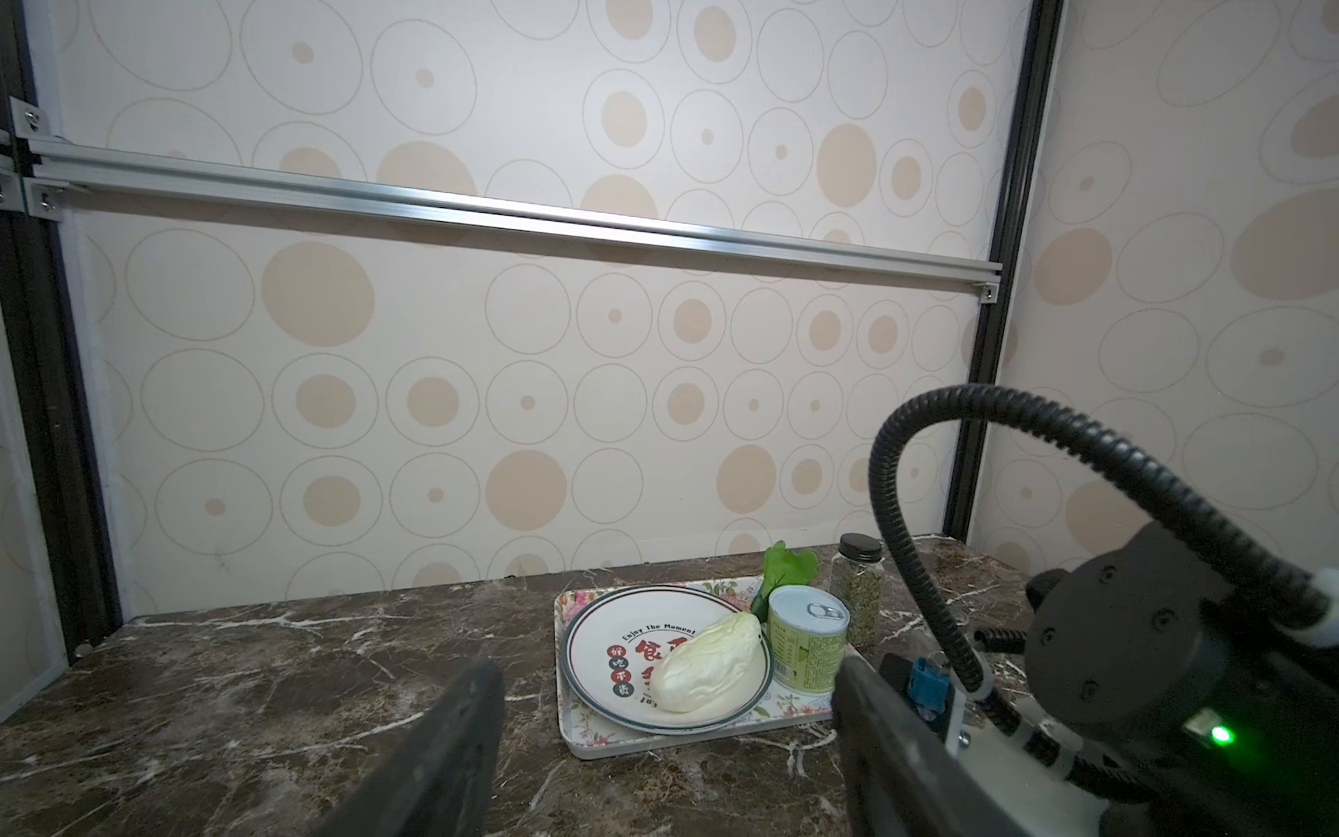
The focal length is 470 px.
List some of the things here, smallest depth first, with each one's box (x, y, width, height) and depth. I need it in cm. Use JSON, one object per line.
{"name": "floral serving tray", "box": [554, 576, 277, 184], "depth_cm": 36.3}
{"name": "green tin can", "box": [768, 585, 81, 108], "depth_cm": 42.5}
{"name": "white round plate", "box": [561, 585, 212, 150], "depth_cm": 46.4}
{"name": "green leafy vegetable", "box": [750, 541, 69, 80], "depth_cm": 48.6}
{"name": "glass spice jar", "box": [829, 533, 55, 117], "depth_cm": 49.2}

